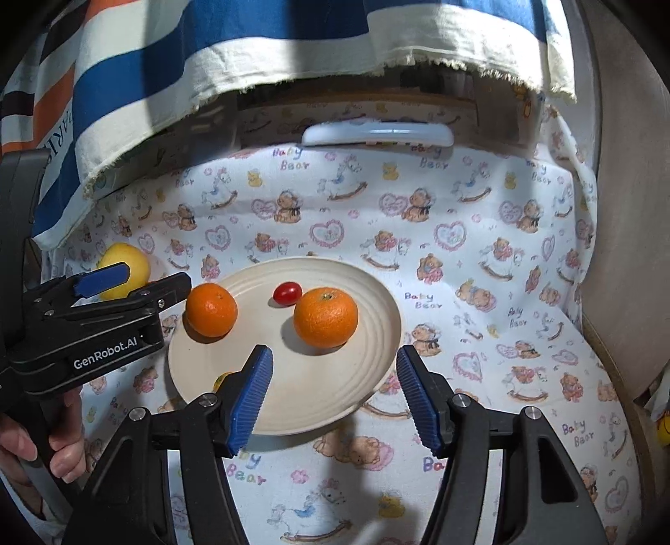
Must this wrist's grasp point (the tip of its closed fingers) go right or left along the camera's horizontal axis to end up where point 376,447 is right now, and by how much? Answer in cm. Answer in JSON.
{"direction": "right", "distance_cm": 2.5}

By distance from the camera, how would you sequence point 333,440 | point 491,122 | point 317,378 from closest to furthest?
1. point 333,440
2. point 317,378
3. point 491,122

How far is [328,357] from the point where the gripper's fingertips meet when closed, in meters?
0.068

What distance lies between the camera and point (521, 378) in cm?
16.6

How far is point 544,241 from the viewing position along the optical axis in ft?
0.701

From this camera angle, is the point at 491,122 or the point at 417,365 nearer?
the point at 417,365

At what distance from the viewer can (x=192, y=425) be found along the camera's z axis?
0.059m

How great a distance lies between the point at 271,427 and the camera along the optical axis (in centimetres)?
13.4

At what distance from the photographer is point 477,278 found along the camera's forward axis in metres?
0.248

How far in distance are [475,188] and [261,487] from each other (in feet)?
0.995

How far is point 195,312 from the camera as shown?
192 millimetres

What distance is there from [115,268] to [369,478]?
24.6 centimetres

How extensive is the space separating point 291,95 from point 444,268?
324 mm

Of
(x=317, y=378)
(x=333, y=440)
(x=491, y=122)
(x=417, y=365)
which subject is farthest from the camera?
(x=491, y=122)

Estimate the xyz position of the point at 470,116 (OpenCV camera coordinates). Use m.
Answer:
(0.189, -0.230, 0.265)

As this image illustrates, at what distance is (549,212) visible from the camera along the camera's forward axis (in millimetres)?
204

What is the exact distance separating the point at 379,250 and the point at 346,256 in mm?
36

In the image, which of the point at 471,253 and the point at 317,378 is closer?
the point at 317,378

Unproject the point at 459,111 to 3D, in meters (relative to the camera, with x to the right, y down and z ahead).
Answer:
(0.174, -0.237, 0.268)

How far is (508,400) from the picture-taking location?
153mm

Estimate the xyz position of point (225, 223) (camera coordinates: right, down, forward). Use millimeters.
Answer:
(-124, -67, 268)

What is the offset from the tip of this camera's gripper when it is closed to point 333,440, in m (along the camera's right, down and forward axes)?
(-0.002, 0.064, 0.012)

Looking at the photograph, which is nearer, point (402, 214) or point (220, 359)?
point (220, 359)

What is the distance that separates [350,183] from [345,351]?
0.150 metres

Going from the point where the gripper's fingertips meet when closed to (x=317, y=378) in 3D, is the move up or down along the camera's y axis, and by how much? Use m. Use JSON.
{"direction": "down", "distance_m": 0.034}

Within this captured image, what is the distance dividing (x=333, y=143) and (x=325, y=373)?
196 mm

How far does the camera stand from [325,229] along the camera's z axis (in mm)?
264
